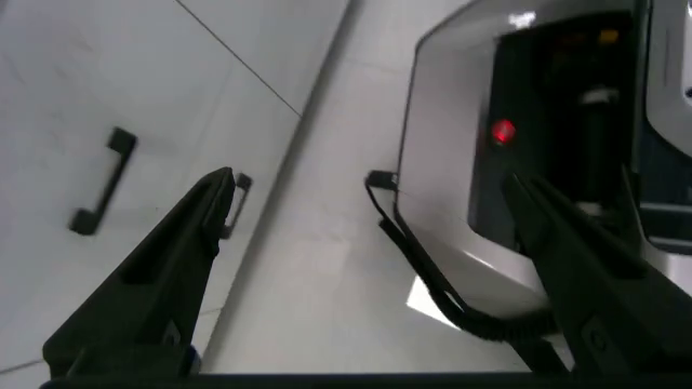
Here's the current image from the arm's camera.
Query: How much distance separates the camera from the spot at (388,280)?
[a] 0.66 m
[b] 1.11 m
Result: [a]
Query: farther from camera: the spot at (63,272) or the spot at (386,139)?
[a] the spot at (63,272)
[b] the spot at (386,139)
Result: [b]
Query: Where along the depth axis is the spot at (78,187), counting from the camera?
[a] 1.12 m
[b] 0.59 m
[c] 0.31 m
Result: [c]
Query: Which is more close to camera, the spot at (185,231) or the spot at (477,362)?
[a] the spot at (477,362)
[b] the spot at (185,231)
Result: [b]
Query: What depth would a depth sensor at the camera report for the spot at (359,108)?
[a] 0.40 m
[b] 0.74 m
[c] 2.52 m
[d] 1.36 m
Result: [b]
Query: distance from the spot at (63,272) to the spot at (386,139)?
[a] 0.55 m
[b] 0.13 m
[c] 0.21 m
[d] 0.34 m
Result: [a]
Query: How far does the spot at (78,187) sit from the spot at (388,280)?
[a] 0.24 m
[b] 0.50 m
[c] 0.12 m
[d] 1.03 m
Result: [b]
